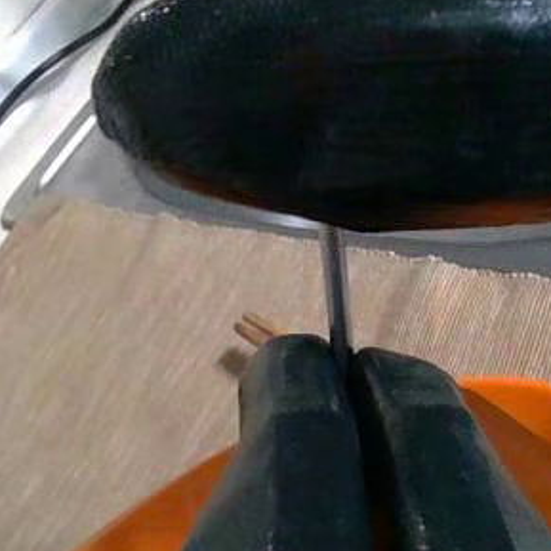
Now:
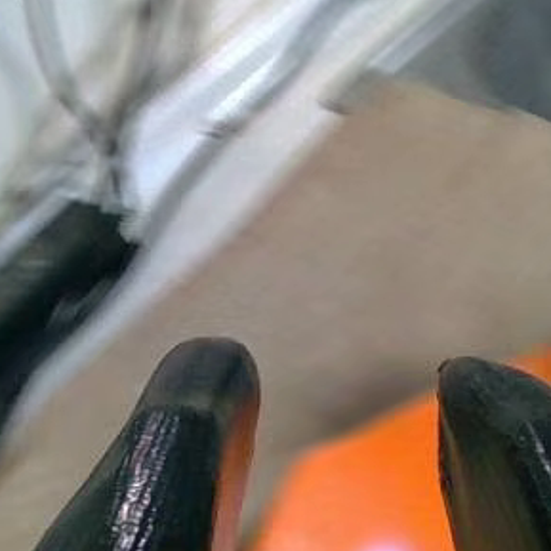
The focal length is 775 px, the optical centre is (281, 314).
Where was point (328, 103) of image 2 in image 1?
[3, 221]
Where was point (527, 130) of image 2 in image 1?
[173, 229]
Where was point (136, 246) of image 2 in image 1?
out of view
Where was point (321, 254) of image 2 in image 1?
[8, 387]
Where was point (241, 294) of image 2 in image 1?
out of view
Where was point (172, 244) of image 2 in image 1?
out of view
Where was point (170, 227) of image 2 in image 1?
out of view
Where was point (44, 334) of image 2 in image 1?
out of view
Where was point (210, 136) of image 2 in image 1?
out of view
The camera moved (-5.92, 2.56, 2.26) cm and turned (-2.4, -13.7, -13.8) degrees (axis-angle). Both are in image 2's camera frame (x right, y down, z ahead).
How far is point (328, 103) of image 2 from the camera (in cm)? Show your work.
In image 1: (3, 221)
Lens distortion: small
Without the rotation = (3, 221) rotated by (2.4, 13.7, 13.8) degrees = (228, 154)
Shift in x = 228 - 328 = -100 px
Pixels from centre = 228 - 281 = -53 px
Depth = (focal length × move right - pixels from centre × move ahead) / shift = (775 × (-5.92) - (-53) × 2.26) / (-100) = (-4588 - (-119.78)) / (-100) = -4468.22 / (-100) = 44.7 cm
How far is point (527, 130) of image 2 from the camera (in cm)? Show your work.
In image 1: (173, 229)
Lens distortion: small
Without the rotation = (173, 229) rotated by (2.4, 13.7, 13.8) degrees = (385, 195)
Shift in x = 385 - 527 = -142 px
Pixels from centre = 385 - 281 = 104 px
Depth = (focal length × move right - pixels from centre × move ahead) / shift = (775 × (-5.92) - 104 × 2.26) / (-142) = (-4588 - 235.04) / (-142) = -4823.04 / (-142) = 34.0 cm
